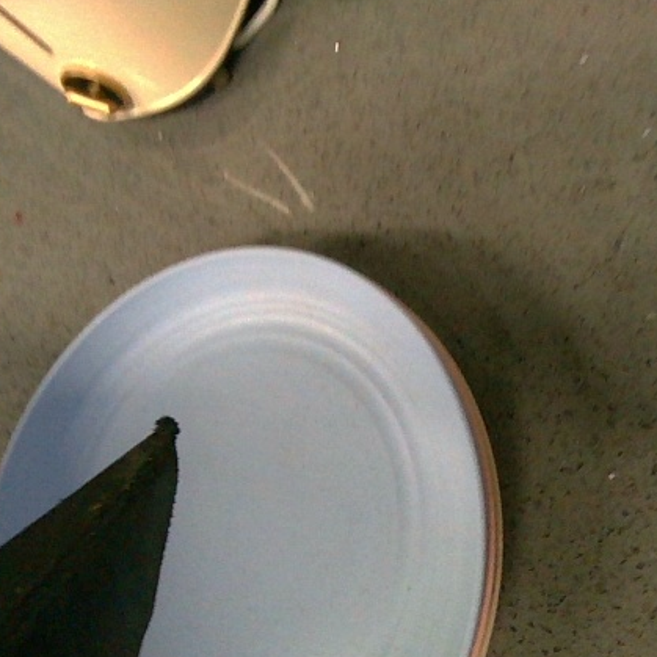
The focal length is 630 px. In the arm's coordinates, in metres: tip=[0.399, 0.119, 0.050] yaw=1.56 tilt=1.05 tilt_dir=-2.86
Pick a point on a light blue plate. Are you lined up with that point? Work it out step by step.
Light blue plate: pixel (331, 532)
Spot straight below the gripper: (579, 537)
Offset right in the image ≈ -0.088 m
Offset up in the image ≈ 0.003 m
Image right, in the arm's axes = (cos(yaw), sin(yaw)) = (cos(1.56), sin(1.56)) = (0.011, 1.000)
Image up, in the arm's axes = (-sin(yaw), cos(yaw)) = (-1.000, 0.011)
Move = offset right · image right + offset up · image up = -0.088 · (0.011, 1.000) + 0.003 · (-1.000, 0.011) = (-0.004, -0.088) m
Target = tip + move = (0.399, 0.119) + (-0.004, -0.088) = (0.395, 0.031) m
Distance to move = √((-0.004)² + (-0.088)²) = 0.088 m
Lined up (within 0.02 m)? 0.088 ≥ 0.02, so no
